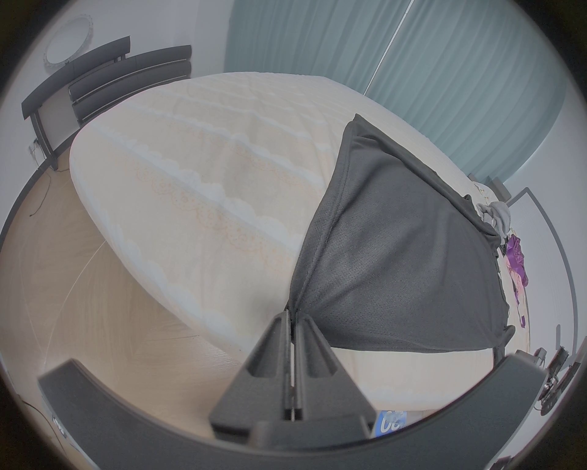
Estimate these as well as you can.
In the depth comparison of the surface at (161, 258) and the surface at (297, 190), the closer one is the surface at (161, 258).
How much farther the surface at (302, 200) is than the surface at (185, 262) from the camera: 4.7 cm.
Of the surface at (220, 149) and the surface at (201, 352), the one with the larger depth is the surface at (201, 352).
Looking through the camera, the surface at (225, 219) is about 11.0 cm away.
